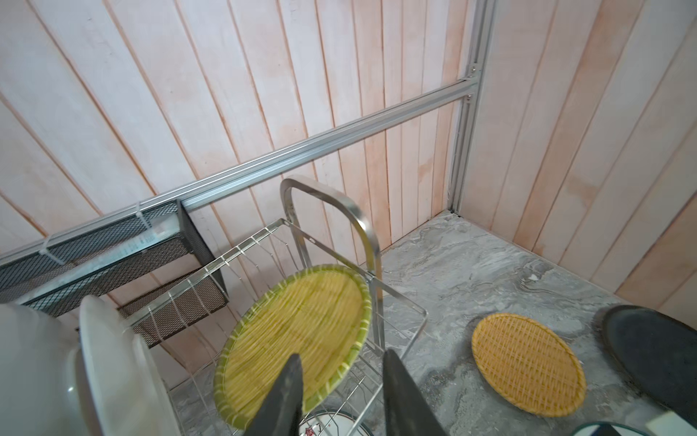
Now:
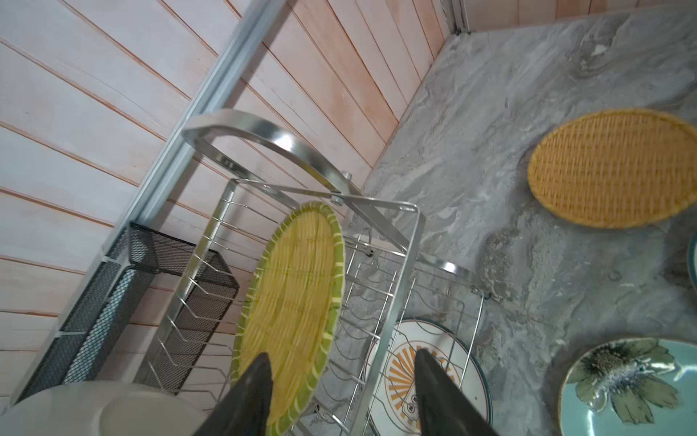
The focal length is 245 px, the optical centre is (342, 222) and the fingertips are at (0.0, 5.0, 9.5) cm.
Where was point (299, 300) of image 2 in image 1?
[308, 334]
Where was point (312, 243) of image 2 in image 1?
[334, 296]
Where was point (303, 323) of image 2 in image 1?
[309, 352]
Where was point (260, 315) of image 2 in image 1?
[258, 330]
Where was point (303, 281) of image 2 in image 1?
[316, 320]
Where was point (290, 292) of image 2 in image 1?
[298, 324]
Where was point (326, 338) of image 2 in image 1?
[344, 367]
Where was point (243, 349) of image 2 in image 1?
[233, 351]
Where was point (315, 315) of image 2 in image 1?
[326, 350]
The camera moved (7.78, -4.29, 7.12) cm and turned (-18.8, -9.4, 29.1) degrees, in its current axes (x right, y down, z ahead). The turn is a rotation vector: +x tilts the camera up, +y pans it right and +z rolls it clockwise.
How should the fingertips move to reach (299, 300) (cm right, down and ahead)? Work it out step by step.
Same point in image 1: (308, 334)
Lens distortion: small
Corrected for the turn = (308, 334) rotated by (18.8, 9.4, -29.1) degrees = (383, 243)
Disparity in x = 383 − 299 = 84 px
Pixels from centre = 383 − 342 = 41 px
Depth = (focal length × move right − pixels from centre × move ahead) / disparity = (245 × 7.78 − 41 × 7.12) / 84 = (1906.1 − 291.92) / 84 = 1614.18 / 84 = 19.2 cm
Right of the camera ≈ -3.4 cm
Down from the camera ≈ 5.8 cm
Offset = (right, down, depth) − fingertips = (-3.4, 5.8, 19.2) − (0.0, 5.0, 9.5) = (-3.4, 0.8, 9.7) cm
Between the fingers? no
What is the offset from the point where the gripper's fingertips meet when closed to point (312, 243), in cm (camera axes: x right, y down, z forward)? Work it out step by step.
Same point in image 1: (334, 296)
Lens distortion: small
Corrected for the turn = (334, 296) rotated by (18.8, 9.4, -29.1) degrees = (389, 202)
Disparity in x = 389 − 312 = 77 px
Pixels from centre = 389 − 342 = 47 px
Depth = (focal length × move right − pixels from centre × move ahead) / disparity = (245 × 7.78 − 47 × 7.12) / 77 = (1906.1 − 334.64) / 77 = 1571.46 / 77 = 20.4 cm
Right of the camera = (x − centre x) × depth / focal length = (312 − 342) × 20.4 / 245 = -2.5 cm
Down from the camera = (y − centre y) × depth / focal length = (243 − 222) × 20.4 / 245 = 1.7 cm
Offset = (right, down, depth) − fingertips = (-2.5, 1.7, 20.4) − (0.0, 5.0, 9.5) = (-2.5, -3.3, 10.9) cm
Between the fingers? no
